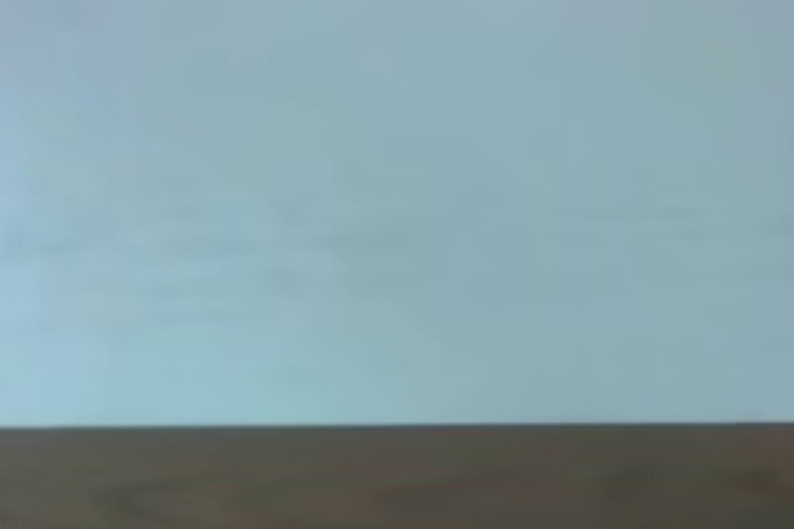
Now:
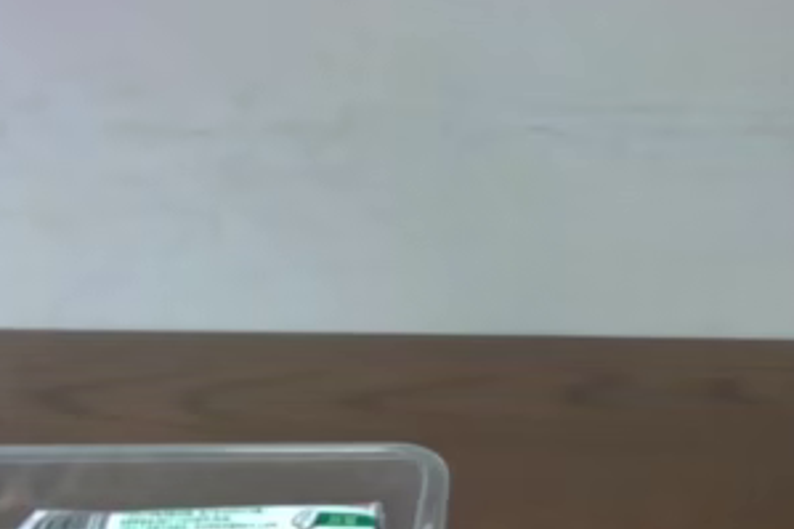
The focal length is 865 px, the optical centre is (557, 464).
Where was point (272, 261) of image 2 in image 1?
[317, 360]
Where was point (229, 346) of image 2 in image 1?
[277, 441]
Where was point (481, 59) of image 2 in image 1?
[513, 174]
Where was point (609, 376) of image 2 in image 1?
[640, 466]
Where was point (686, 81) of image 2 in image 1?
[708, 187]
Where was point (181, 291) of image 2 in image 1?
[232, 388]
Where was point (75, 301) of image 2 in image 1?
[132, 399]
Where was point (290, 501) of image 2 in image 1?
out of view
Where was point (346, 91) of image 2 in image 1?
[386, 206]
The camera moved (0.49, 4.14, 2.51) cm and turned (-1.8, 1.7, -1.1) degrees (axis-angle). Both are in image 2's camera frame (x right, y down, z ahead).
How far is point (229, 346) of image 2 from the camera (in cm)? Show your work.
Same point in image 1: (277, 441)
Lens distortion: small
With the camera's turn undone = (277, 441) rotated by (1.8, -1.7, 1.1) degrees = (249, 408)
Disparity in y = 408 − 346 = 62 px
Pixels from centre = 408 − 464 = -56 px
Depth = (focal length × move down − pixels from centre × move ahead) ÷ disparity = (865 × 4.14 − (-56) × 2.51) ÷ 62 = (3581.1 − (-140.56)) ÷ 62 = 3721.66 ÷ 62 = 60.0 cm
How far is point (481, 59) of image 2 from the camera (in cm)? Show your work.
Same point in image 1: (513, 174)
Lens distortion: small
With the camera's turn undone = (513, 174) rotated by (1.8, -1.7, 1.1) degrees = (493, 142)
Disparity in y = 142 − 59 = 83 px
Pixels from centre = 142 − 464 = -322 px
Depth = (focal length × move down − pixels from centre × move ahead) ÷ disparity = (865 × 4.14 − (-322) × 2.51) ÷ 83 = (3581.1 − (-808.22)) ÷ 83 = 4389.32 ÷ 83 = 52.9 cm
